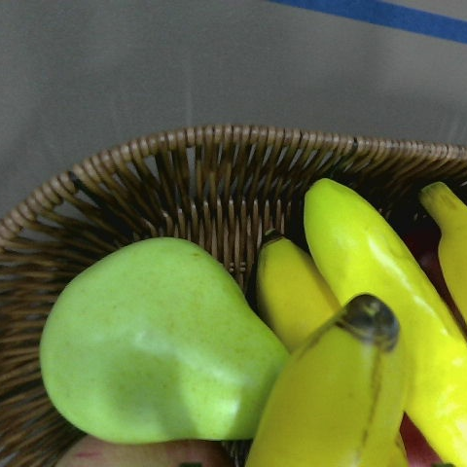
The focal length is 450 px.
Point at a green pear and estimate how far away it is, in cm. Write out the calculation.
Position in the image: (157, 352)
Edges: (40, 344), (274, 335)
Size in pixels = √((274 - 40)² + (344 - 335)²) = 234 px
Actual size ≈ 7.8 cm
Depth = focal length × actual size / size in pixels = 450 × 7.8 / 234 = 15.0 cm
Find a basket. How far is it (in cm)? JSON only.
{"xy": [215, 185], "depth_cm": 18.8}
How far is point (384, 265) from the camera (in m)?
0.160
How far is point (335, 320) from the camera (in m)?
0.121
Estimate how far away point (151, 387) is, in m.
0.143
